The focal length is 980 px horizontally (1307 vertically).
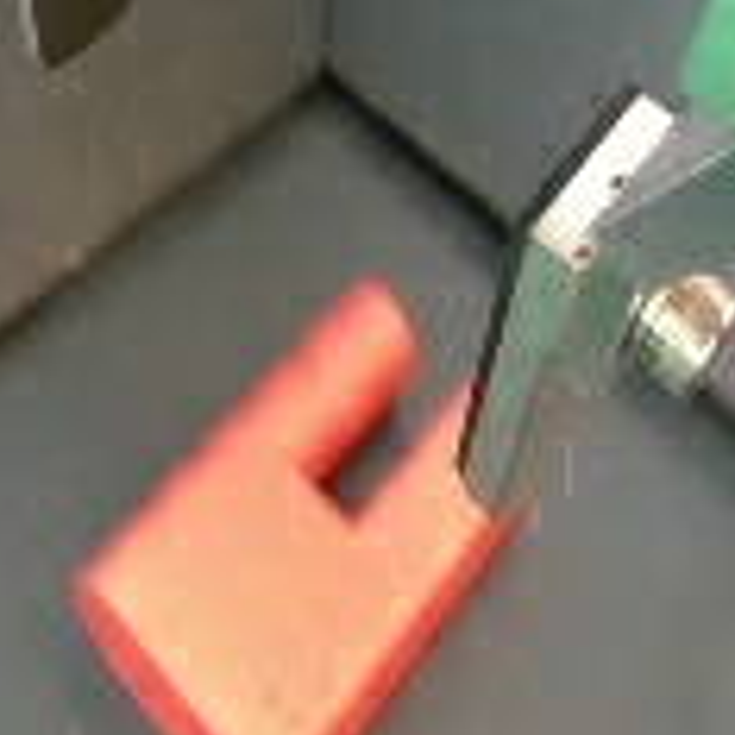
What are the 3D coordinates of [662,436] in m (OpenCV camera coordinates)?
(0.081, 0.015, 0.286)

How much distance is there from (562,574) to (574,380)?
149mm

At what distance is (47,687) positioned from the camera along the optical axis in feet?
0.731

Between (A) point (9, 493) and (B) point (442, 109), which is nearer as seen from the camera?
(A) point (9, 493)

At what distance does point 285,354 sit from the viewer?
0.284 metres

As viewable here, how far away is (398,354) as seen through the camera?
0.866 feet

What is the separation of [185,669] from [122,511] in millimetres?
56

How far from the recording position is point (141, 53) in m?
0.293

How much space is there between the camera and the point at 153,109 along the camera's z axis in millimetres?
295

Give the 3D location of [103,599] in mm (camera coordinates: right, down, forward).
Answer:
(-59, 39, 211)

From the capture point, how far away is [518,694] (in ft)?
0.787

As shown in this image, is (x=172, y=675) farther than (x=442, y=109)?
No

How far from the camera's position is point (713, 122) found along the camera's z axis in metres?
0.097

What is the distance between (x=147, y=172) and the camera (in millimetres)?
294

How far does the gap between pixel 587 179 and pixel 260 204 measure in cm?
21.2

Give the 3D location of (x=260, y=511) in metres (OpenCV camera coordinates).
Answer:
(-0.025, 0.025, 0.227)

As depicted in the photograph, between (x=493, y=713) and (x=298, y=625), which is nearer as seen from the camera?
(x=298, y=625)

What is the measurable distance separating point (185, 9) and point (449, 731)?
180 mm

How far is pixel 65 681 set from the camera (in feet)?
0.737

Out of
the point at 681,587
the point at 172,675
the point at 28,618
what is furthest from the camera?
the point at 681,587

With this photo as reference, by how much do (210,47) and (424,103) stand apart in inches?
2.74

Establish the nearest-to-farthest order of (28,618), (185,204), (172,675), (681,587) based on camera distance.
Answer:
(172,675) < (28,618) < (681,587) < (185,204)

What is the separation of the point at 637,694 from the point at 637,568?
0.090 feet
